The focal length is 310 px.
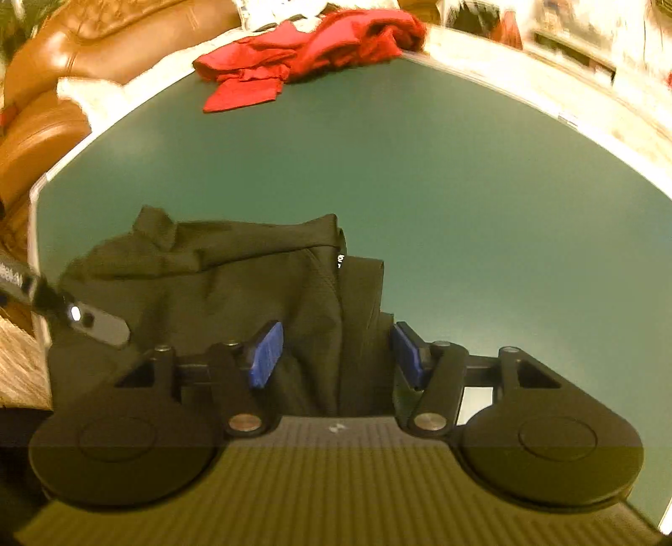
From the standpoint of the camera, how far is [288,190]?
0.265m

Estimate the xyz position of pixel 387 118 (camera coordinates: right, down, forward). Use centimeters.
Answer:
(5.6, -16.2, 32.3)

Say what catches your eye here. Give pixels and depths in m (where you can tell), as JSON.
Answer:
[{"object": "sofa", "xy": [63, 75]}, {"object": "table", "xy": [483, 210], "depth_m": 0.235}, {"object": "bundled garment", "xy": [235, 285]}]

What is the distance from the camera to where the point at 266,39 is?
1.365 ft

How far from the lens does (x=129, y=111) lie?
45.2 cm

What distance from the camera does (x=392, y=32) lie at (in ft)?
1.308

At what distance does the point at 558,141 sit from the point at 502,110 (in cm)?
8.5

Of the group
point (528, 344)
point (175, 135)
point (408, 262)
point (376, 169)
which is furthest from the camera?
point (175, 135)

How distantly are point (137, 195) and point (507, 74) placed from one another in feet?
1.908

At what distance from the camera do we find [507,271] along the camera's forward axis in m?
0.201

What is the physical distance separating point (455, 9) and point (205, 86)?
1.785 meters

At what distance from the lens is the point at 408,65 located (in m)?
0.414

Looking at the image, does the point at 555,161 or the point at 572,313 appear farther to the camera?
the point at 555,161

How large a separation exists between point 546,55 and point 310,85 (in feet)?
5.496

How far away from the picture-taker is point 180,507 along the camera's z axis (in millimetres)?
33

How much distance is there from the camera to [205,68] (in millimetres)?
422

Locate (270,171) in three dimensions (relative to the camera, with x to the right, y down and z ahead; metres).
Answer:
(-0.063, -0.086, 0.282)

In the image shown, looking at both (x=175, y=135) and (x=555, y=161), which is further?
(x=175, y=135)
